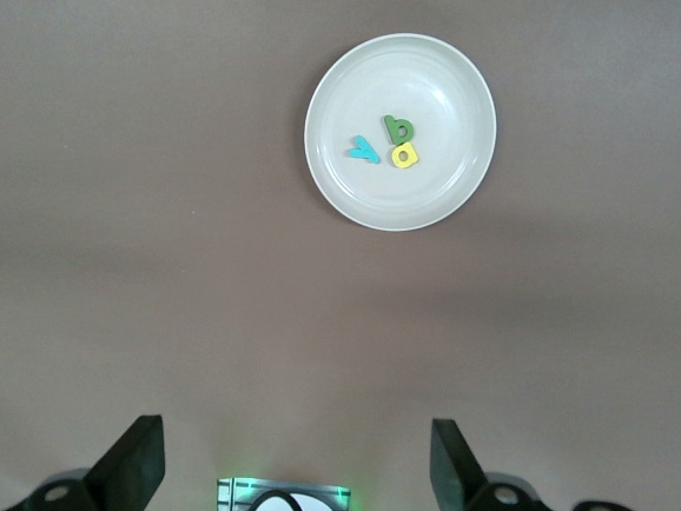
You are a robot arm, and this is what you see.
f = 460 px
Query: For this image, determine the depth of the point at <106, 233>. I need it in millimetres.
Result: 524 millimetres
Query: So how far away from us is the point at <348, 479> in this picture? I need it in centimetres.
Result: 66.1 centimetres
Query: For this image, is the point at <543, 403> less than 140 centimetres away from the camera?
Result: yep
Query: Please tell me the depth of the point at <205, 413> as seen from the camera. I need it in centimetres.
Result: 61.4 centimetres
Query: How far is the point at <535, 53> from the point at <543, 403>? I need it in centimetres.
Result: 44.1 centimetres
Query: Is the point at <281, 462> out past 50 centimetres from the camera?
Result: yep
